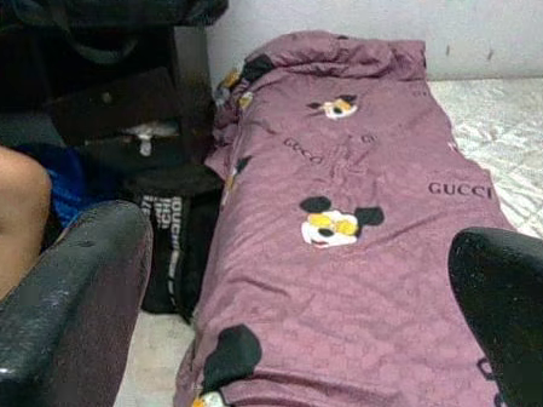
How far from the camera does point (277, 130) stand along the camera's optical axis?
3.447ft

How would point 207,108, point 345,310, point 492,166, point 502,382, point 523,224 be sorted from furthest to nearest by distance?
point 207,108
point 492,166
point 523,224
point 345,310
point 502,382

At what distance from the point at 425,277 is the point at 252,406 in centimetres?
28.8

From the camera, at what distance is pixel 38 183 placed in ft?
2.828

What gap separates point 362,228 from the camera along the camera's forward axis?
75.4 cm

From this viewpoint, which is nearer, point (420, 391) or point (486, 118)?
point (420, 391)

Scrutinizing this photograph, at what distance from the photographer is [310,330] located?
56.9 centimetres

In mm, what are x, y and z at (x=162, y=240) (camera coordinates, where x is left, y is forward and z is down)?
(253, 1141, 85)

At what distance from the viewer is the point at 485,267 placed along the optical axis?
0.300ft

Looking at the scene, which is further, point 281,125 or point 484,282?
point 281,125

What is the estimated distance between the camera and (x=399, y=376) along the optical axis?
1.657ft

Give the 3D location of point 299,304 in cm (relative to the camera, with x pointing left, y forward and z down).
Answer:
(-3.4, 60.9, 12.5)

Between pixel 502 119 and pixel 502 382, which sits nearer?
pixel 502 382

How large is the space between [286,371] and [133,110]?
764 mm

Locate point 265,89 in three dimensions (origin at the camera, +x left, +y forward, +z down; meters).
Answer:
(0.017, 1.289, -0.300)

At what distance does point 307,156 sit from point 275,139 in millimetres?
97

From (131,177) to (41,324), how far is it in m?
1.131

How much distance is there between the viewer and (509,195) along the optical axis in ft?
2.773

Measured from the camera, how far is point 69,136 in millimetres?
1118

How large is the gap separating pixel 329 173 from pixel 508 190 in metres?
0.315

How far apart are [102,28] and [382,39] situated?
2.507 ft

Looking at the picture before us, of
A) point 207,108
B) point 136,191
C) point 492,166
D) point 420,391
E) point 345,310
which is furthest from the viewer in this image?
point 207,108

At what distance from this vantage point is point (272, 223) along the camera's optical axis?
2.556ft
